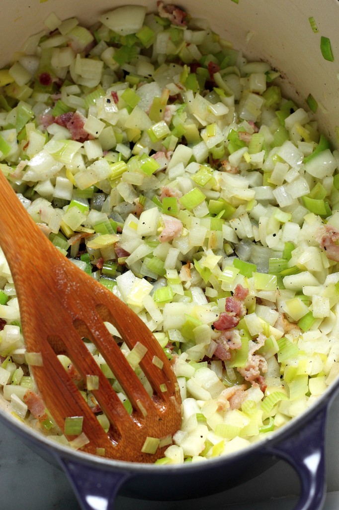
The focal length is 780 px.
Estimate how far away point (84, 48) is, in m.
0.440
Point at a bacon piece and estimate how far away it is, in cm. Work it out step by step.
Position in the image: (254, 362)
Endpoints: (252, 383), (260, 333)
Size in pixels = sqrt((260 - 252)^2 + (383 - 333)^2) = 51 px
Physical size: about 2.6 cm
Distance from the camera = focal length * physical size / size in pixels = 780 * 2.6 / 51 = 39.8 cm
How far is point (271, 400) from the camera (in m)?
0.386
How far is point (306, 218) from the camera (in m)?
0.421
